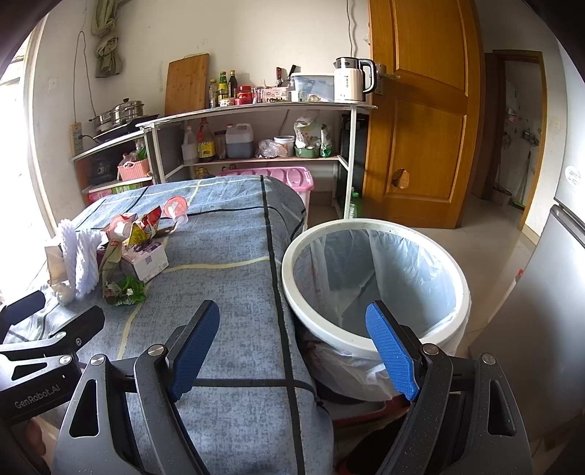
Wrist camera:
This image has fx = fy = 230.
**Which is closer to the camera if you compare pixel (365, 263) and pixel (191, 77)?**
pixel (365, 263)

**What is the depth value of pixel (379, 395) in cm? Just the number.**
18.3

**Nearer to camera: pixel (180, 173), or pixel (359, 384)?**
pixel (359, 384)

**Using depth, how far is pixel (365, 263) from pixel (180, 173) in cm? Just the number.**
131.9

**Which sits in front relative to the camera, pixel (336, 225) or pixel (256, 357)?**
pixel (256, 357)

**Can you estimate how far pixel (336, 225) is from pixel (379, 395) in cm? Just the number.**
25.1

